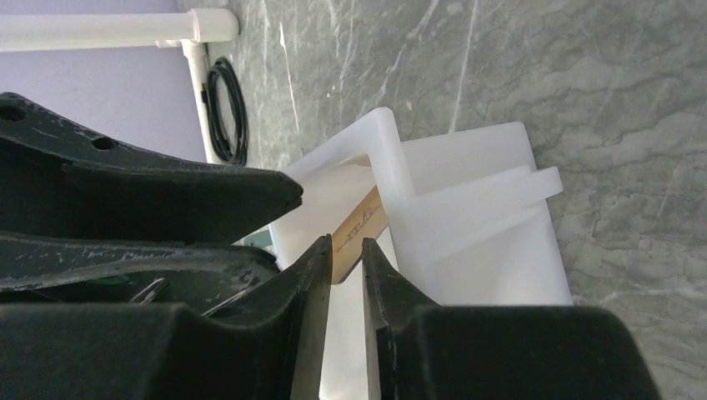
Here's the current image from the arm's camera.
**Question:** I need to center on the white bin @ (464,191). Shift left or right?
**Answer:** right

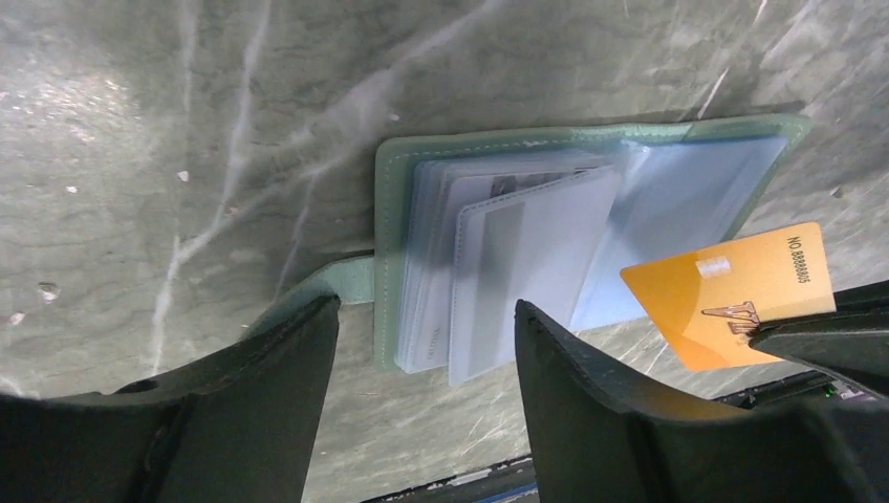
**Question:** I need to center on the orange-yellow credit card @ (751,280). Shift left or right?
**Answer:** right

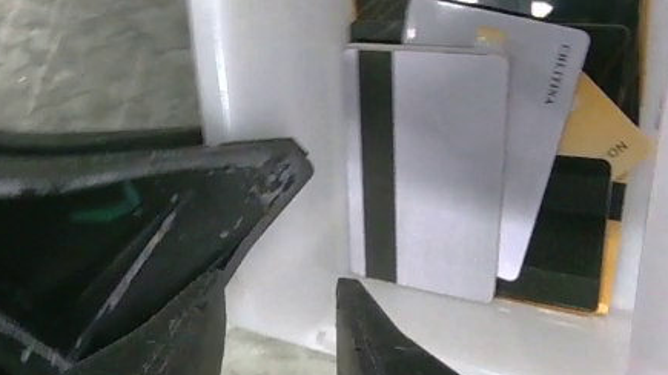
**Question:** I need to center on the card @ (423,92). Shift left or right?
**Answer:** right

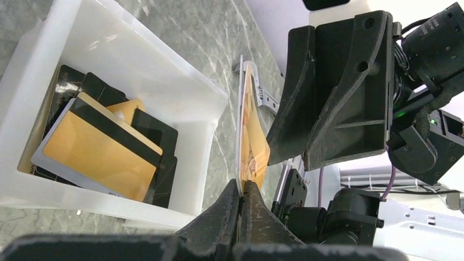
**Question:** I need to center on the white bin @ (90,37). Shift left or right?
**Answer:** left

